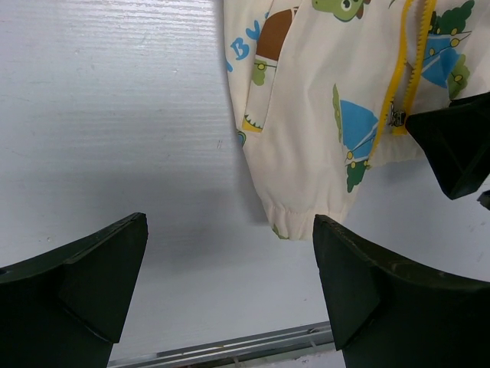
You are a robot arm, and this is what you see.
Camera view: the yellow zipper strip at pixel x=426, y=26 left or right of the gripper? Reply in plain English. Right, that's it.
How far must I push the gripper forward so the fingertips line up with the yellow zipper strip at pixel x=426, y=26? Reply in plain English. Still 158 mm.
